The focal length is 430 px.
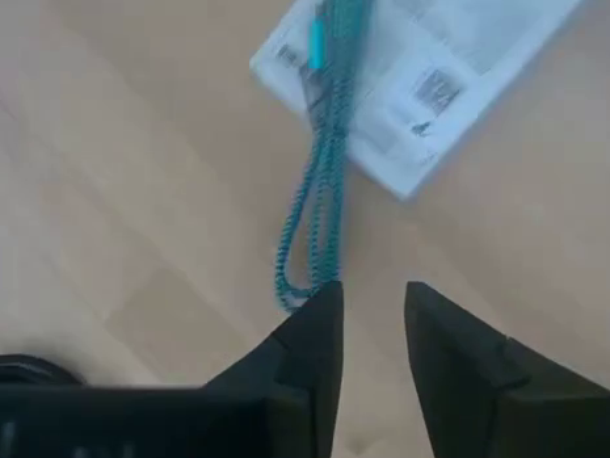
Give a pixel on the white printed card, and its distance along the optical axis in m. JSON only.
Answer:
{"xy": [430, 74], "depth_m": 0.155}

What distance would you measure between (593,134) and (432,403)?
0.141 meters

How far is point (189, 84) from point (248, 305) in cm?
10.2

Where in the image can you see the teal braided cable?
(312, 192)

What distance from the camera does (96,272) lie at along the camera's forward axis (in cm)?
21.0

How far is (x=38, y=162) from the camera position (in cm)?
20.7

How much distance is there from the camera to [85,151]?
0.202 meters

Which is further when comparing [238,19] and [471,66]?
[238,19]

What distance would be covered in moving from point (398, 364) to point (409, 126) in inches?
4.11

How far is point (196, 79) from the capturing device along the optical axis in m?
0.189

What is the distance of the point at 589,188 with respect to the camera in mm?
166

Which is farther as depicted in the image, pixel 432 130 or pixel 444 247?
pixel 444 247

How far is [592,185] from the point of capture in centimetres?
16.5

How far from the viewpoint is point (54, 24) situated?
0.645ft

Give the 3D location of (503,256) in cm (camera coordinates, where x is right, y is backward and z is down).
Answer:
(8.4, -17.5, 1.2)

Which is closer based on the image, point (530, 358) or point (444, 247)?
point (530, 358)

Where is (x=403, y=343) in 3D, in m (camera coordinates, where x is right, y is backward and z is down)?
(0.044, -0.188, 0.051)

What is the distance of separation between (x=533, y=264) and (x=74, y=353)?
0.221 metres

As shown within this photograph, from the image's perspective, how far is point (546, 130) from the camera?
16.6cm
